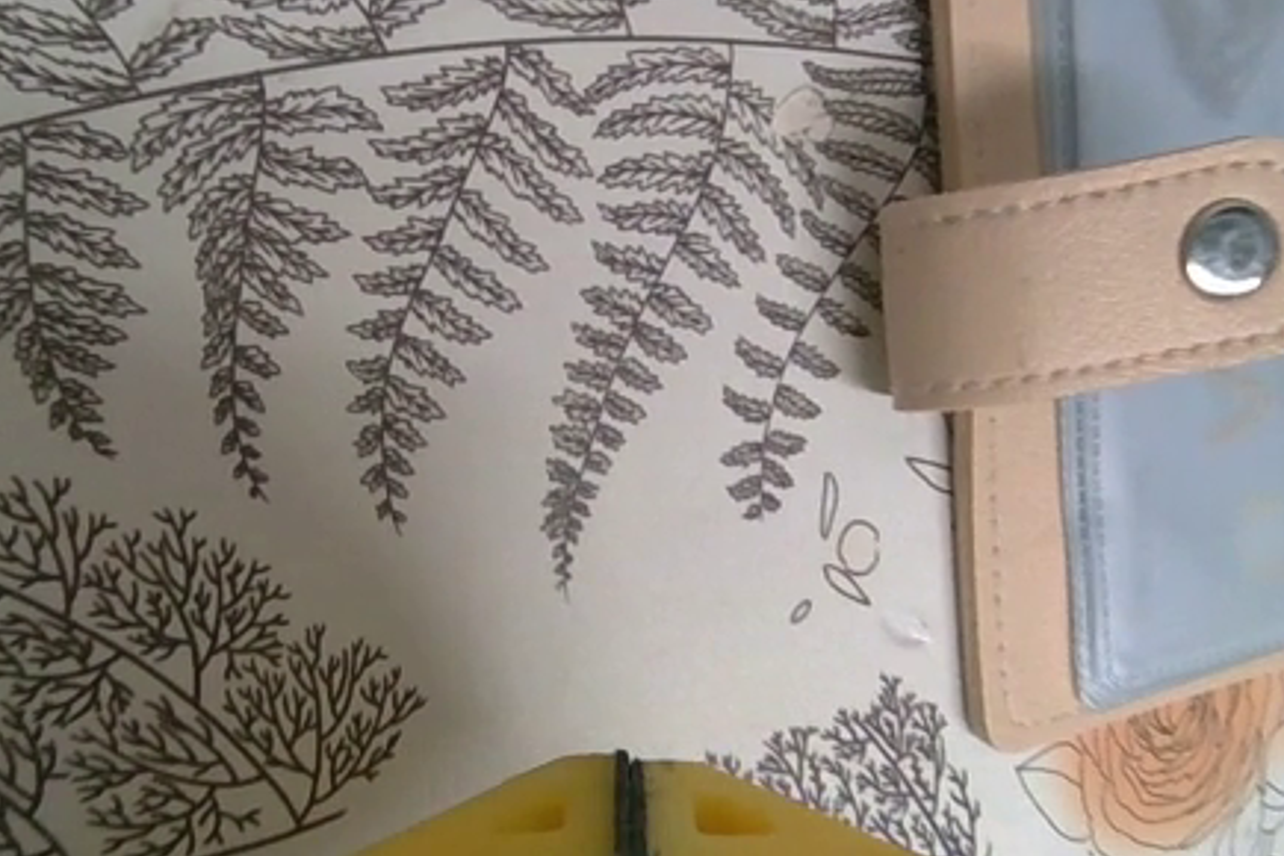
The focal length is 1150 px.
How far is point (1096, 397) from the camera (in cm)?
13.3
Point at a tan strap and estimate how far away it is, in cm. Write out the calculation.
Pixel: (1031, 290)
Opposite edges: (1093, 173), (1130, 382)
Apparent size = √((1130 - 1093)² + (382 - 173)²) = 212 px
Real size ≈ 2.1 cm
Depth = focal length × real size / apparent size = 1150 × 2.1 / 212 = 11.4 cm
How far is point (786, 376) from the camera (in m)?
0.122
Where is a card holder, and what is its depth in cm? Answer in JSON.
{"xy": [1208, 290], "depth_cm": 11.0}
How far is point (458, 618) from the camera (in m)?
0.108
